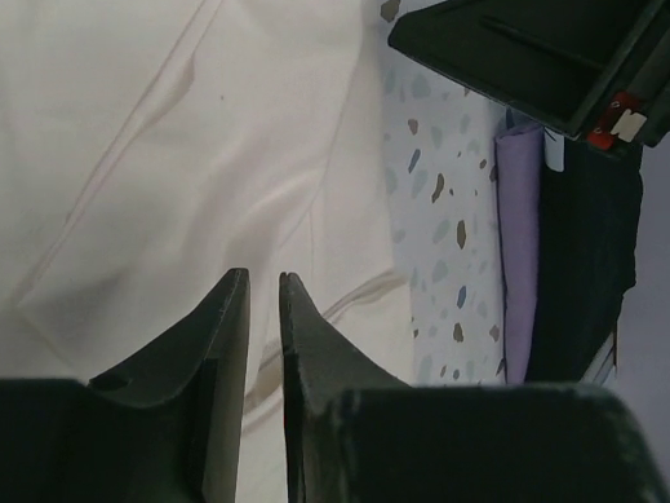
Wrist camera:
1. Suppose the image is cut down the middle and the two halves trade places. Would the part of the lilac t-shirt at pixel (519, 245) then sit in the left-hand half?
yes
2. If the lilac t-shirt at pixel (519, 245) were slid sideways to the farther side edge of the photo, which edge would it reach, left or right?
left
